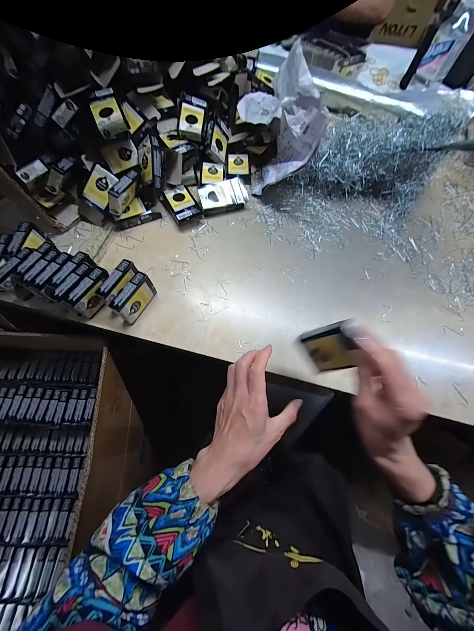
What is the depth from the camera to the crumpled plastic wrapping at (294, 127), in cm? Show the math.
Edges: (298, 39), (257, 195)
Real size parallel to the image plane ≈ 31.6 cm
Apparent size = √((298 - 257)² + (195 - 39)²) = 161 px
Focal length ≈ 230 px
Distance from the camera = focal length · real size / apparent size = 230 · 31.6 / 161 = 45.1 cm
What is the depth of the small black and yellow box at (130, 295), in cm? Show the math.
Edges: (147, 275), (113, 312)
Real size parallel to the image plane ≈ 8.1 cm
Apparent size = √((147 - 113)² + (312 - 275)²) = 50 px
Distance from the camera = focal length · real size / apparent size = 230 · 8.1 / 50 = 37.3 cm
